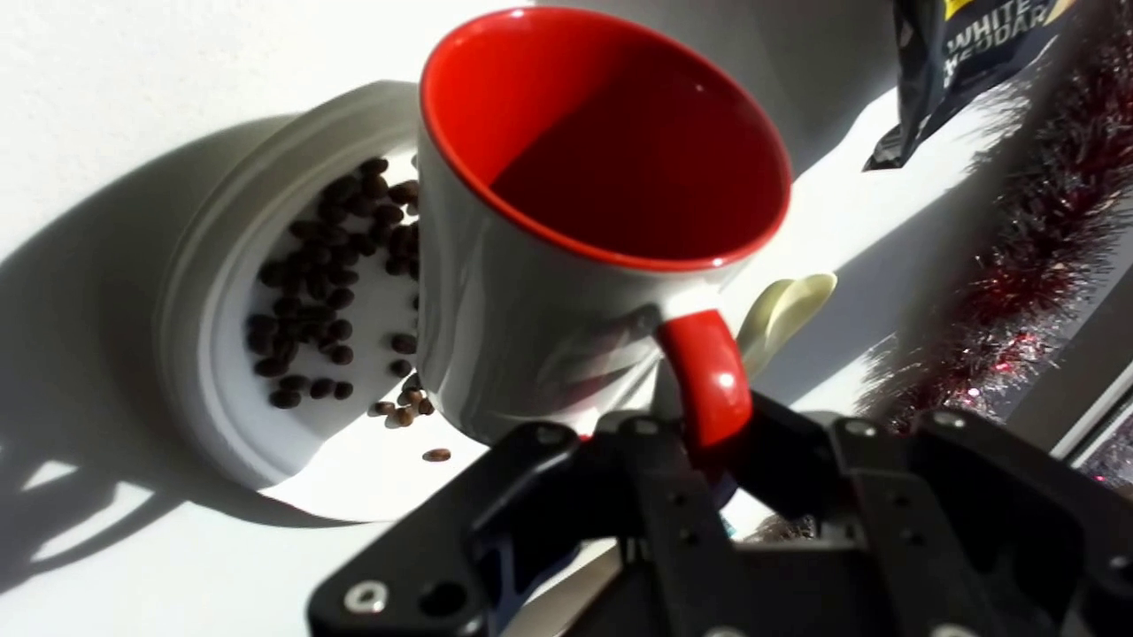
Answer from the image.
How long is the red handle at pixel column 708, row 377 from one end to the other? Give it in meters. Format: JSON
Answer:
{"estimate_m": 0.026}
The red handle at pixel column 708, row 377 — how wide is it in reality? Give it in meters. Format: JSON
Answer:
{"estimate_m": 0.014}
What's the camera depth reading for the white plate at pixel column 188, row 327? Give it in meters. Format: JSON
Answer:
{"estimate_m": 0.226}
Which sits further from the lens, the red handle at pixel column 708, row 377 or the mug at pixel column 584, row 203? Format: JSON
Answer:
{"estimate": "mug"}
